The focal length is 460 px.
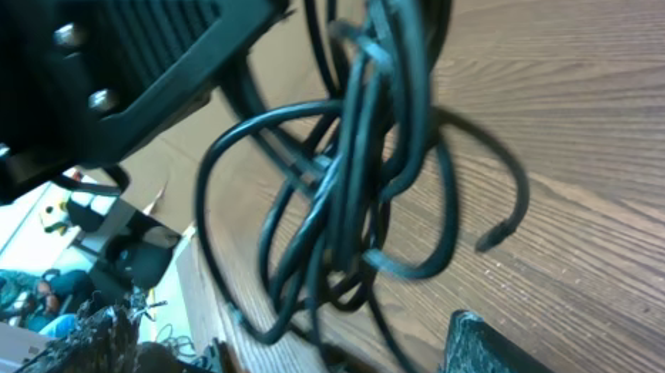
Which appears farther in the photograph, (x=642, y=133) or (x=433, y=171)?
(x=433, y=171)

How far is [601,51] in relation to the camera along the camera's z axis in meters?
0.43

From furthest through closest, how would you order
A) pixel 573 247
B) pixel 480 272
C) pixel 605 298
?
pixel 480 272
pixel 573 247
pixel 605 298

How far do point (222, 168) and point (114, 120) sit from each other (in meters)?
0.95

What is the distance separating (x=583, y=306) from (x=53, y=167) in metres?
0.33

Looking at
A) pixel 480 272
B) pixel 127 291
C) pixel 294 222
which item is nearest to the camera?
pixel 480 272

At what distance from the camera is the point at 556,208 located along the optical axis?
1.242ft

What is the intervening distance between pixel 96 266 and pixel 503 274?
3540 mm

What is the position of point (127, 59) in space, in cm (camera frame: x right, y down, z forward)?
(-6.3, -3.9, 13.5)

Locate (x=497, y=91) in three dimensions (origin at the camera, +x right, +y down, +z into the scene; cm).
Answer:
(17.7, -10.3, 50.8)

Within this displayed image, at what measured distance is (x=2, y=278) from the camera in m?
2.83

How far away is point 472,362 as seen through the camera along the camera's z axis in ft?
0.28

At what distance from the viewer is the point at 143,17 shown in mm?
127

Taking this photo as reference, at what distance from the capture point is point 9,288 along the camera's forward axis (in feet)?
9.40

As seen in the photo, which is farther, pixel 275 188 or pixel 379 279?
pixel 275 188

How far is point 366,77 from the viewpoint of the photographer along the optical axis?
115 millimetres

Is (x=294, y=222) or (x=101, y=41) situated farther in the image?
(x=294, y=222)

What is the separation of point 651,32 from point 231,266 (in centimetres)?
61.6

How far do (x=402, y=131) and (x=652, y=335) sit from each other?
26.0 centimetres

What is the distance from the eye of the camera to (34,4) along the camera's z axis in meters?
0.12

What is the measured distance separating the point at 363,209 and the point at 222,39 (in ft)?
0.20

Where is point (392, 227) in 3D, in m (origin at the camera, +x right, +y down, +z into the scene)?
(0.064, 0.043, 0.513)

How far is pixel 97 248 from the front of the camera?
338.1 centimetres
